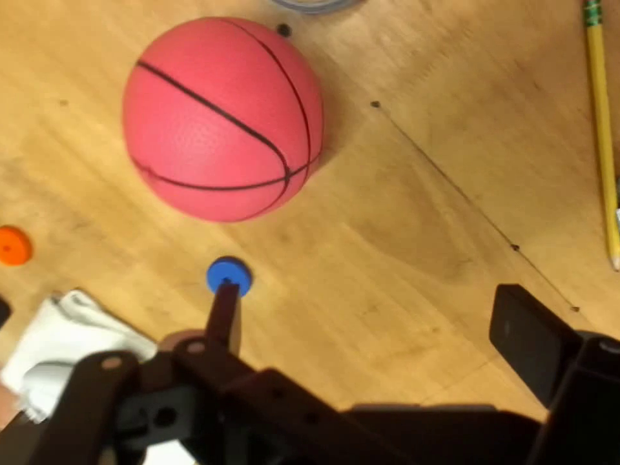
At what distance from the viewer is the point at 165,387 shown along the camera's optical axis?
0.11 metres

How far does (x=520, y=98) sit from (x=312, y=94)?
0.15 meters

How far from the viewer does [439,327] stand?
1.285 feet

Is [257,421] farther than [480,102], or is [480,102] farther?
[480,102]

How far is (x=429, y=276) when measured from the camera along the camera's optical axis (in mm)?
375

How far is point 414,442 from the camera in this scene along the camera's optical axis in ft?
0.29

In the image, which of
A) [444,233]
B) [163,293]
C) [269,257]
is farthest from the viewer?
[163,293]

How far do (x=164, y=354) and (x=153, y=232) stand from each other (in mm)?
295

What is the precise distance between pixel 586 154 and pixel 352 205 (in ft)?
0.51

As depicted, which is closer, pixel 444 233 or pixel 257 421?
pixel 257 421

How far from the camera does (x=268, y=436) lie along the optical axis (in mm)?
84

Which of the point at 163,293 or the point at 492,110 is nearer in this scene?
the point at 492,110

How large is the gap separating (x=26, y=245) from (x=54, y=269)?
0.03 metres

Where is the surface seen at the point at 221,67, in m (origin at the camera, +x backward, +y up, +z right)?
(-0.215, 0.075, -0.041)

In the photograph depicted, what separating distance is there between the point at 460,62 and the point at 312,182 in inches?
4.99

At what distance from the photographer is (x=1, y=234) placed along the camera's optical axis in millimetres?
401

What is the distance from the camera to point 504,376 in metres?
0.40

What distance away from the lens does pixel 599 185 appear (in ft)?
1.08

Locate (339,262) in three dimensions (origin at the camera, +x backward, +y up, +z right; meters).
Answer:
(-0.381, -0.024, 0.023)

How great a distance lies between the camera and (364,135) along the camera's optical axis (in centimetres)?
33.8

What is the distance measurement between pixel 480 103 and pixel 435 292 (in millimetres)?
146

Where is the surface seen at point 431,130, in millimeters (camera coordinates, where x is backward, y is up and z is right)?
(-330, 70, 82)

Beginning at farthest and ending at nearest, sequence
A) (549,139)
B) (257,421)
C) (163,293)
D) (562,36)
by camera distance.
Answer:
(163,293) → (549,139) → (562,36) → (257,421)
